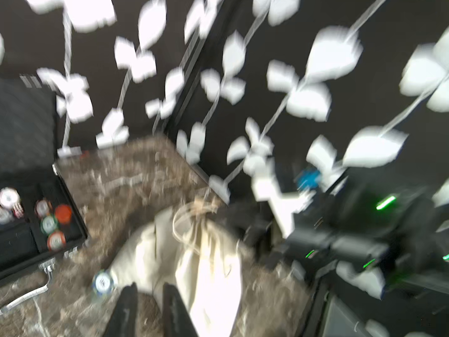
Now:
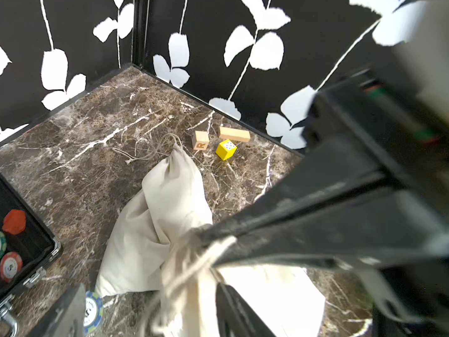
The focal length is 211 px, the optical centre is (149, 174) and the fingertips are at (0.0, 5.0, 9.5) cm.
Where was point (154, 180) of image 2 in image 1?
[164, 220]
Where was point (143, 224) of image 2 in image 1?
[150, 245]
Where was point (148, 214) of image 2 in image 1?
[155, 240]
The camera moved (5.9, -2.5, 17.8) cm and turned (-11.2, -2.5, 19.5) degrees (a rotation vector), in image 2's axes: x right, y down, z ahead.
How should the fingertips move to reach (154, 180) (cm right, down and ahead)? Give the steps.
Match in image 1: (164, 220)
Lens distortion: small, but non-square pixels can throw off triangulation
Estimated depth ≈ 29.3 cm
Right of the camera = (x - centre x) · depth / focal length = (154 - 149) · 29.3 / 211 = 0.7 cm
Down from the camera = (y - centre y) · depth / focal length = (180 - 174) · 29.3 / 211 = 0.8 cm
Offset = (right, down, depth) - fingertips = (0.7, 0.8, 29.3) - (0.0, 5.0, 9.5) = (0.7, -4.2, 19.8) cm
Is that point where the fingertips would close? no
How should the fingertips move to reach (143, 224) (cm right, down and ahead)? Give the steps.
Match in image 1: (150, 245)
Lens distortion: small, but non-square pixels can throw off triangulation
Estimated depth ≈ 28.1 cm
Right of the camera ≈ -0.7 cm
Down from the camera ≈ 6.2 cm
Offset = (right, down, depth) - fingertips = (-0.7, 6.2, 28.1) - (0.0, 5.0, 9.5) = (-0.7, 1.2, 18.6) cm
Is that point where the fingertips would close? no
